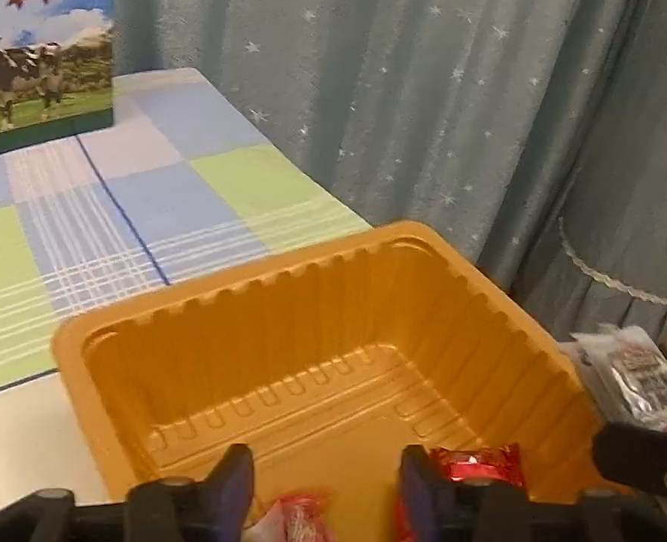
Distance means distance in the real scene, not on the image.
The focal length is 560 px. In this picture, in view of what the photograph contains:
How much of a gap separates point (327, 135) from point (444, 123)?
0.792 feet

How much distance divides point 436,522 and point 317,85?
82.9 cm

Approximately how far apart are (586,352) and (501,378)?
0.340 feet

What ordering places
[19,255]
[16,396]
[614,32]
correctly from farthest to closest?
[614,32] > [19,255] > [16,396]

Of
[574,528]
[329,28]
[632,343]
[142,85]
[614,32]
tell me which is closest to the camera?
[574,528]

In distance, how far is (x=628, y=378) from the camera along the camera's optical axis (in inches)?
6.63

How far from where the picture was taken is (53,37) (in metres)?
0.404

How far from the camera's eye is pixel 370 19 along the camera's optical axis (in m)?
0.890

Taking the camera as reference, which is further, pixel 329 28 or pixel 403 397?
pixel 329 28

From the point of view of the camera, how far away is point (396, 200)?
3.869ft

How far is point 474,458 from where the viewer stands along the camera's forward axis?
10.30 inches

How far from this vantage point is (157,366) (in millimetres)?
249

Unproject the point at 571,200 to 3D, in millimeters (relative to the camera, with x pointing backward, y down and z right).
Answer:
(-1234, -173, 558)

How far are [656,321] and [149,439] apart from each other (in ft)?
4.210

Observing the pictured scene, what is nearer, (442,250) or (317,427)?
(317,427)

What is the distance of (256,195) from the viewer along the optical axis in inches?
17.08

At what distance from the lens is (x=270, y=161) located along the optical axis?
0.480 m

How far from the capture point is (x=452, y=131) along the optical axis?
1065mm

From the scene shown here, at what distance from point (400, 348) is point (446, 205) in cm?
88.0

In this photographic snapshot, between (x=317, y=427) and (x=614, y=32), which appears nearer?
(x=317, y=427)

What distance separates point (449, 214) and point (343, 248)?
0.922 metres

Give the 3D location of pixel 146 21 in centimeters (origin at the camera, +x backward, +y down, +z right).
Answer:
(-62.9, -31.7, -23.1)

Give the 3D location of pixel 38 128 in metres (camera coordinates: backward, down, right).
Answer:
(-0.442, -0.132, -0.262)
